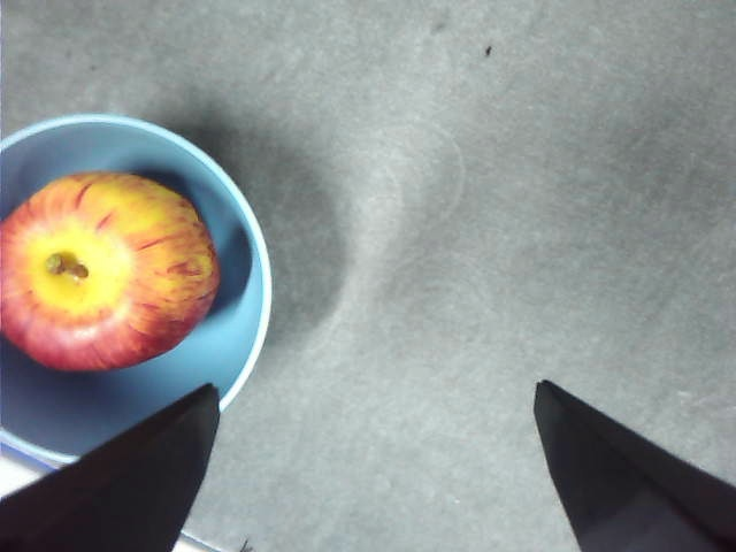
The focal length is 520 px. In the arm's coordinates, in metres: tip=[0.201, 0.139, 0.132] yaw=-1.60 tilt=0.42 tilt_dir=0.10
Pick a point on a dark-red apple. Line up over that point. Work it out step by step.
Dark-red apple: pixel (104, 269)
Going straight down, the gripper lands at: (392, 351)
Gap right in the picture ≈ -0.093 m
Gap up in the picture ≈ 0.032 m
Picture right, in the arm's axes = (cos(yaw), sin(yaw)) = (cos(-1.60), sin(-1.60)) = (-0.029, -1.000)
Picture up, in the arm's axes = (-sin(yaw), cos(yaw)) = (1.000, -0.029)
Move = gap right × picture right + gap up × picture up = -0.093 × (-0.029, -1.000) + 0.032 × (1.000, -0.029) = (0.035, 0.092) m
Target = tip + move = (0.201, 0.139) + (0.035, 0.092) = (0.236, 0.231) m
Distance to move = √(0.035² + 0.092²) = 0.098 m
Lined up to begin with (within 0.02 m)? 0.098 ≥ 0.02, so no
